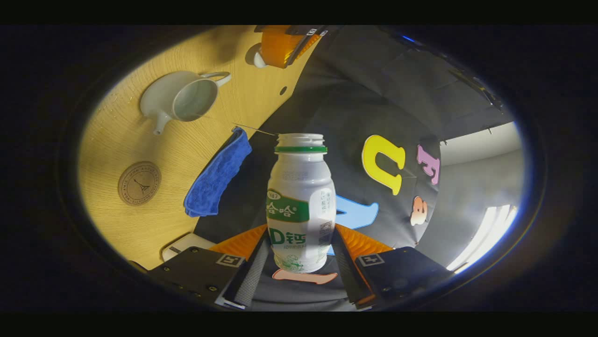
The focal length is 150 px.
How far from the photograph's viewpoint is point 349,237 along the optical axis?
4.46 inches

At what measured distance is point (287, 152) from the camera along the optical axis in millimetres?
104

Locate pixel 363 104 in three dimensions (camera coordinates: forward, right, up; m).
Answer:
(0.647, 0.352, 0.462)

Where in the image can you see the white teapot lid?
(256, 57)

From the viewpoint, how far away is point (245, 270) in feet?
0.238

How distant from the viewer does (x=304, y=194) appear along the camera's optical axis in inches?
4.05

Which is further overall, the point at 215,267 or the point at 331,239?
the point at 331,239

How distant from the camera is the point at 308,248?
11.7 cm

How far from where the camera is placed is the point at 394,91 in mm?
607

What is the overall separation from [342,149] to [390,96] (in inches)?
20.42

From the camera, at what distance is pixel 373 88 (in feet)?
2.049

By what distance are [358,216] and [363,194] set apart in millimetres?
113

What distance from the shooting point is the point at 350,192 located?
1.993 ft

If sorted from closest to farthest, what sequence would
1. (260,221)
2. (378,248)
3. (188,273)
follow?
(188,273) < (378,248) < (260,221)

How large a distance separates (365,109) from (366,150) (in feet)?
0.850

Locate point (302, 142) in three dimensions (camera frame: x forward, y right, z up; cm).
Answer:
(10.2, 0.5, 3.1)

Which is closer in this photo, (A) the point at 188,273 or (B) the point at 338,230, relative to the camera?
(A) the point at 188,273

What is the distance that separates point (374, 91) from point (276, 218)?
91.4 centimetres

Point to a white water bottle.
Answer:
(301, 206)
